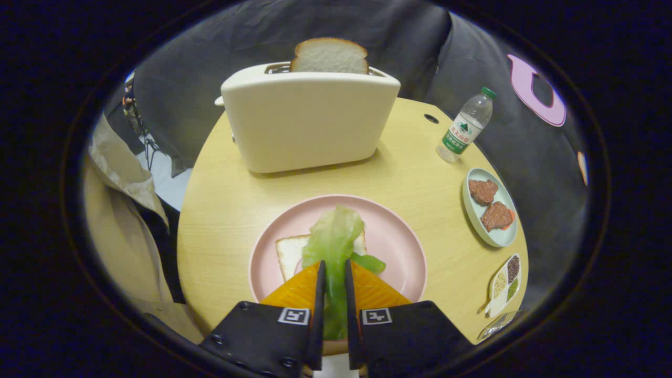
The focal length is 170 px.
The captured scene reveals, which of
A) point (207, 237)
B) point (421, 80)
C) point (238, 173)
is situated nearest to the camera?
point (207, 237)

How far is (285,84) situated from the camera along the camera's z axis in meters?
0.12

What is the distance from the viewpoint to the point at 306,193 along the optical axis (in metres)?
0.24

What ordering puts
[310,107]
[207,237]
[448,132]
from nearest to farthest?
[310,107], [207,237], [448,132]

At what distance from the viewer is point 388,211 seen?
206mm

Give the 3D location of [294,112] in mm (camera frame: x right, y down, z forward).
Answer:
(-48, -101, 157)

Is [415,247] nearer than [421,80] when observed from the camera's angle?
Yes

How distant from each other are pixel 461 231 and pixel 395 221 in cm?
15.7

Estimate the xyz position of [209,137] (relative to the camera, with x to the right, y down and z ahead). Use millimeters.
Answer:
(-301, -154, 288)

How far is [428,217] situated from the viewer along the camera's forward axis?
0.25m

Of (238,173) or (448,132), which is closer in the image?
(238,173)

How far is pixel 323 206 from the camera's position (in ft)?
0.69

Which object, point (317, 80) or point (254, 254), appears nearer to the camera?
point (317, 80)

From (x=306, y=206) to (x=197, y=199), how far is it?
7.81 inches

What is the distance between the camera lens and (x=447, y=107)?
527 millimetres

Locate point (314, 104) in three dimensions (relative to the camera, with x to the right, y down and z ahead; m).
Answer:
(-0.027, -0.110, 0.155)

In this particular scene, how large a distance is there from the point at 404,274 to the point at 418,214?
0.11m

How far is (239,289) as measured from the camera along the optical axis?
0.16 meters

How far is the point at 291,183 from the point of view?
0.823ft

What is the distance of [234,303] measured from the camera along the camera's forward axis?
147mm

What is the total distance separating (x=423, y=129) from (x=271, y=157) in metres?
0.39

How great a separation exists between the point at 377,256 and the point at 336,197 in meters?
0.10

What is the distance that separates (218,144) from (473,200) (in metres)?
0.54
